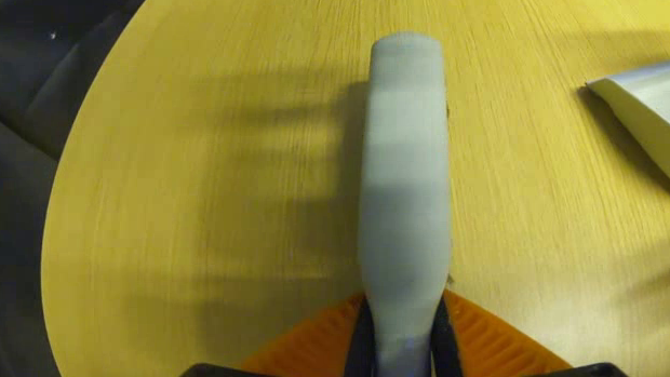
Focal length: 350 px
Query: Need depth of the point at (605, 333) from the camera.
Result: around 13.5 cm
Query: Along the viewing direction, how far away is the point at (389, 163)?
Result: around 12.7 cm
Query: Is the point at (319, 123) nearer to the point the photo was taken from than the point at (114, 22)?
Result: yes
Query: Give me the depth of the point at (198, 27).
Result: around 30.3 cm
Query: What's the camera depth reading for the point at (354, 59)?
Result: around 23.9 cm
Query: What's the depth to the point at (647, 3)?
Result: around 19.4 cm
